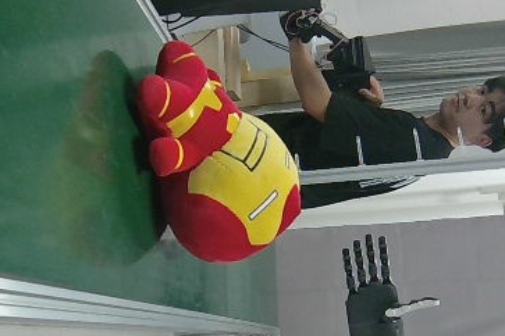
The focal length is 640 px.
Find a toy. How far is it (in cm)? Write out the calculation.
Position in the image: (224, 167)
Endpoints: (161, 199), (248, 113)
Size in pixels = √((248 - 161)² + (199 - 113)²) = 122 px
Physical size ≈ 10.4 cm
Depth = focal length · physical size / size in pixels = 640 · 10.4 / 122 = 54.6 cm
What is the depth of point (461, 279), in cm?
162.6
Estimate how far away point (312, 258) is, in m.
1.708
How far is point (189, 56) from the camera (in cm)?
51.8
